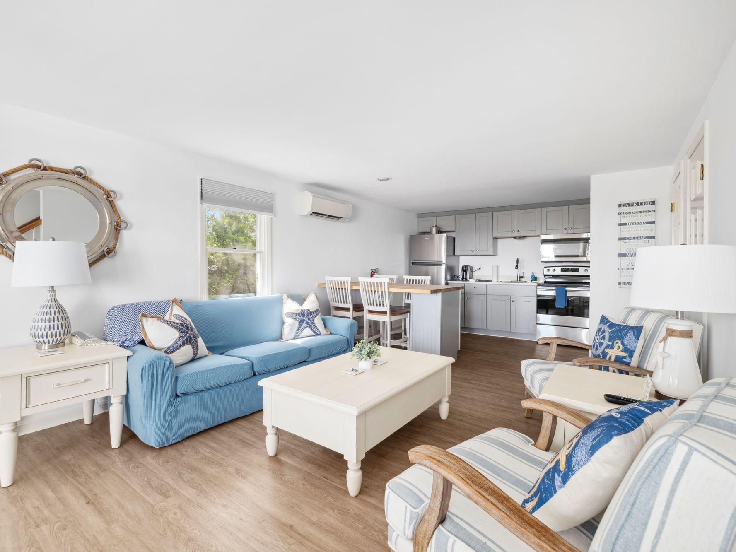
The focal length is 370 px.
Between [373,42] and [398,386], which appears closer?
[373,42]

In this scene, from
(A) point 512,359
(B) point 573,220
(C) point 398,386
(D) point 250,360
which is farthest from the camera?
(B) point 573,220

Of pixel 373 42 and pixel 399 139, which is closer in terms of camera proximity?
pixel 373 42

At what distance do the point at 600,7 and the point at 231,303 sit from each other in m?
3.41

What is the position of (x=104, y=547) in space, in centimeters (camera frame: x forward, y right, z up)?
(157, -113, -116)

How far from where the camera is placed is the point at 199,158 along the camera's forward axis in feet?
12.0

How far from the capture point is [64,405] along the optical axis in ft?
7.04

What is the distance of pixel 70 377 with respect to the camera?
2172 millimetres

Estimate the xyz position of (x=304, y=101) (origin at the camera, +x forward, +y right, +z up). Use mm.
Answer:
(2430, -422, 1163)

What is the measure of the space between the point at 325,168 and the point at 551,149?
2309mm

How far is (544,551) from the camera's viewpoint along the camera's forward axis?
2.72 feet

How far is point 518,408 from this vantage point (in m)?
3.11

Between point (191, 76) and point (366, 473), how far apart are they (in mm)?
2521

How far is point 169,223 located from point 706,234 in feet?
13.3

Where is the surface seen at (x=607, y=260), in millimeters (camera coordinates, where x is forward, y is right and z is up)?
(4293, 2814, 185)

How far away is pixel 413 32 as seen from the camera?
67.6 inches

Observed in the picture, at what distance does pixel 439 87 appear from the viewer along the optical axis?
225cm

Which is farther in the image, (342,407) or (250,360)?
(250,360)

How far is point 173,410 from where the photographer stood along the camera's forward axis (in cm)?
244

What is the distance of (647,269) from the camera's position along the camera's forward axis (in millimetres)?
1520

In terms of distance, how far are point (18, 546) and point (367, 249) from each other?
5034mm

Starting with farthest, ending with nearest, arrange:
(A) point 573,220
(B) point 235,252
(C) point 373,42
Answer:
(A) point 573,220
(B) point 235,252
(C) point 373,42

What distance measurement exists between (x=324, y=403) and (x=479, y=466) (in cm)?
90
